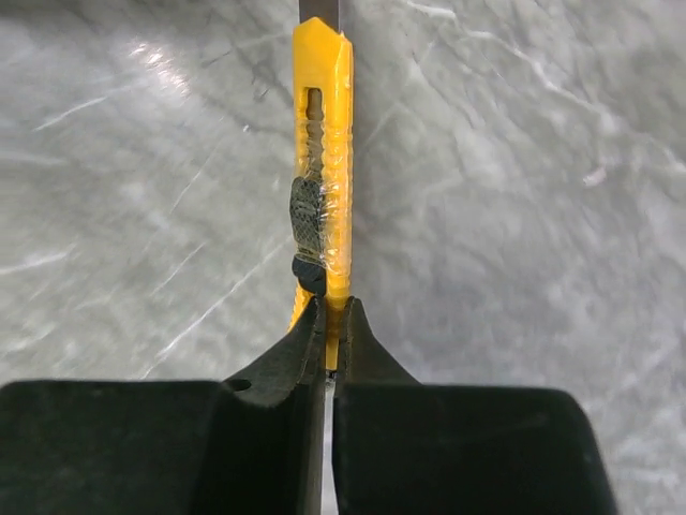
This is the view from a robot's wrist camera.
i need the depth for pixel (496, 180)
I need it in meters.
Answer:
About 0.166 m
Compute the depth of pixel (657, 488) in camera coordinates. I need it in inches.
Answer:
About 9.2 in
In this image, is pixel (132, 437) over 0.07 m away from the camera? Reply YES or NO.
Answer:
NO
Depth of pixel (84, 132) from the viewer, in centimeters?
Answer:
About 15.9 cm
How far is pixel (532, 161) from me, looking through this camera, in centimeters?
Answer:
About 16.4 cm
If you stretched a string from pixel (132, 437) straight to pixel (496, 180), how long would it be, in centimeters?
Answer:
About 16.0 cm
